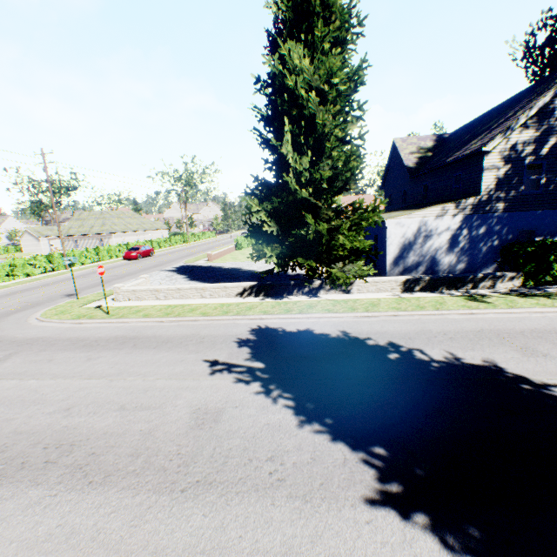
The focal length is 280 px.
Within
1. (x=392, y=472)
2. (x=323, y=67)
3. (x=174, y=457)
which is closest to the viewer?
(x=392, y=472)

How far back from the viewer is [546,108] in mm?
14328

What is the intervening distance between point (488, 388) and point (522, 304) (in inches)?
274

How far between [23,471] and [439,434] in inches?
284

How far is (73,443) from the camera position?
528 centimetres

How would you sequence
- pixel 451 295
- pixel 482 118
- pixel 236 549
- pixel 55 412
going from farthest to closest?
pixel 482 118
pixel 451 295
pixel 55 412
pixel 236 549

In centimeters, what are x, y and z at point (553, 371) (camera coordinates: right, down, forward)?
(650, 219, 657)

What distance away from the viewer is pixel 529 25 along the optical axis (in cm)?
2023

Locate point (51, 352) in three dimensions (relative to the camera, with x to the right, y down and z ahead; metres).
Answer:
(-7.61, 2.50, 9.35)

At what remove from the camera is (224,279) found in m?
19.6

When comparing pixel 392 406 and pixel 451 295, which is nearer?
pixel 392 406

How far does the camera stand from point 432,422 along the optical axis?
5227 millimetres

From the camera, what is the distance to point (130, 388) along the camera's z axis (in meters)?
6.97

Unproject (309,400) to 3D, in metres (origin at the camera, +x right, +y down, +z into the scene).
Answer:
(0.67, 2.67, 6.07)

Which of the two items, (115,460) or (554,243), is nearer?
(115,460)

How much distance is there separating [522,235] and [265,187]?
2496 cm

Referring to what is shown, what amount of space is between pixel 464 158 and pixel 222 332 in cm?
1725

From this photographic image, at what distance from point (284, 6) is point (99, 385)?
15140mm

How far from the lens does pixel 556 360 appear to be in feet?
23.0

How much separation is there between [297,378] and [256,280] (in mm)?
12084

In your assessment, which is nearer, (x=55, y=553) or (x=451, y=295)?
(x=55, y=553)

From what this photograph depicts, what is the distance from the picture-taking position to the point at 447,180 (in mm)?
19000

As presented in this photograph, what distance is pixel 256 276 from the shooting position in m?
20.1
